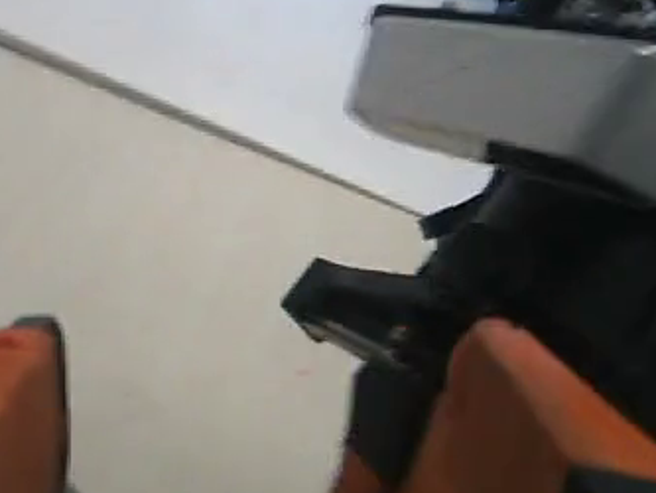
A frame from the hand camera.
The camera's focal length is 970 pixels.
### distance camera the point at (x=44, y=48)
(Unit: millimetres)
Around 777 millimetres.

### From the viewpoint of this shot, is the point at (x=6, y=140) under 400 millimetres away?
Nope.

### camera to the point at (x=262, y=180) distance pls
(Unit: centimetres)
Approximately 75.4 centimetres.

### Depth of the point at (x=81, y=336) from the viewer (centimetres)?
54.1 centimetres, roughly.

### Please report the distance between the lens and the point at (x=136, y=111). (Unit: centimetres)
About 76.6 centimetres from the camera.

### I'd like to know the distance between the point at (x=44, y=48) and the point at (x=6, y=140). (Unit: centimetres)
It's about 14.7 centimetres.

